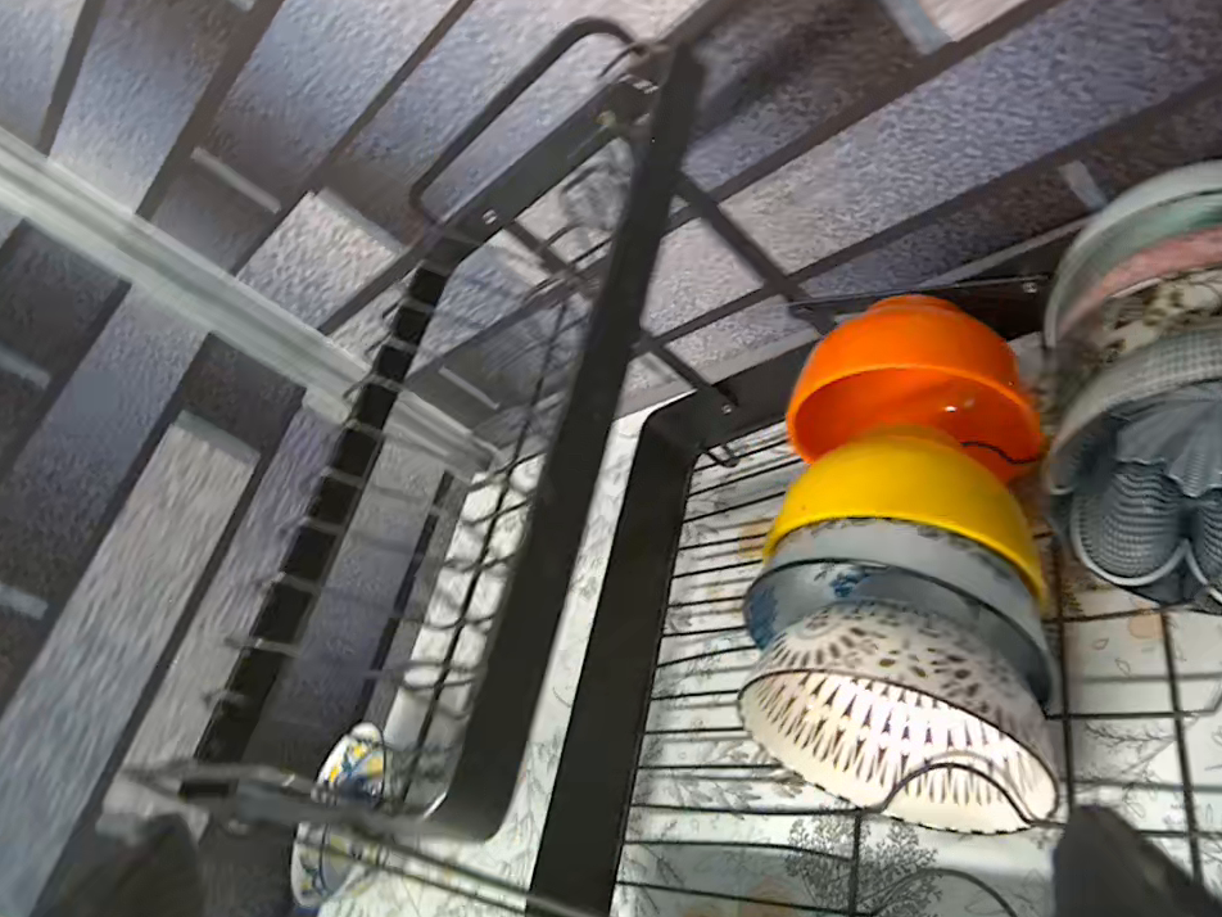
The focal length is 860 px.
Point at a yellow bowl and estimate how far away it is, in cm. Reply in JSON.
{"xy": [904, 475], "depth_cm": 32.9}
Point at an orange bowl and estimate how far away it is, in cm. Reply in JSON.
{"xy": [912, 364], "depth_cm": 35.5}
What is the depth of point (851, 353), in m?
0.370
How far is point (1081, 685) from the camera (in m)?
0.341
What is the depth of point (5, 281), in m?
0.716
